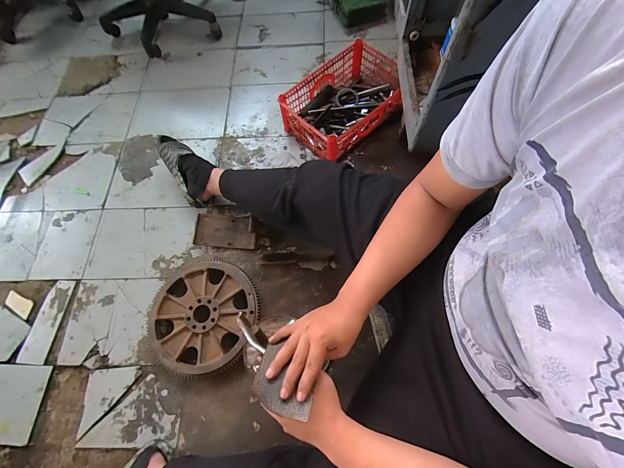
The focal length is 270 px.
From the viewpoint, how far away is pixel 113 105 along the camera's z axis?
106.3cm

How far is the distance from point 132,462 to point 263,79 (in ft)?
4.10

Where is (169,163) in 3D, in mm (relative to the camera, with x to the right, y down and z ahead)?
(-457, -227, 879)

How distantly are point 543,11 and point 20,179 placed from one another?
55.12 inches

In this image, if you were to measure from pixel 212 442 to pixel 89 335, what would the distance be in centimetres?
45.8

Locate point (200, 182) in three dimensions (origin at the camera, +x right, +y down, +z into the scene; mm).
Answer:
(-365, -167, 895)

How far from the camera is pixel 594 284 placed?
203 mm

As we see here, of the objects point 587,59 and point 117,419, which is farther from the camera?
point 117,419

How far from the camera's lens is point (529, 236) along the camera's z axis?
0.27m

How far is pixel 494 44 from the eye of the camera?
1.570 feet

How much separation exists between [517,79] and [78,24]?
174.7 centimetres

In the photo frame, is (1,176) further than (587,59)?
Yes

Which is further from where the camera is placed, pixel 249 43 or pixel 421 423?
pixel 249 43

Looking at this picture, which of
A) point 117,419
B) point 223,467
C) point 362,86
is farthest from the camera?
point 362,86

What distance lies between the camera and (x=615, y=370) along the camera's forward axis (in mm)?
195

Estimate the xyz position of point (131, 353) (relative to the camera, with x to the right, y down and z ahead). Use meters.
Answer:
(-0.506, 0.336, 0.766)

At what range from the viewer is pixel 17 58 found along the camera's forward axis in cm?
114.7

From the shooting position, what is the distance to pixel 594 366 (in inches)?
8.18

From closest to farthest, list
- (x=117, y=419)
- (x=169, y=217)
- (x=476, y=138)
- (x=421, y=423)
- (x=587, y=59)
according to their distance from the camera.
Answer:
(x=587, y=59) < (x=476, y=138) < (x=421, y=423) < (x=117, y=419) < (x=169, y=217)

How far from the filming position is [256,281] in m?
0.84

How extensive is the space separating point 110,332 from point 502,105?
3.289ft

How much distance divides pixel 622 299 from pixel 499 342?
14.9 cm

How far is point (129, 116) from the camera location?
3.403 feet
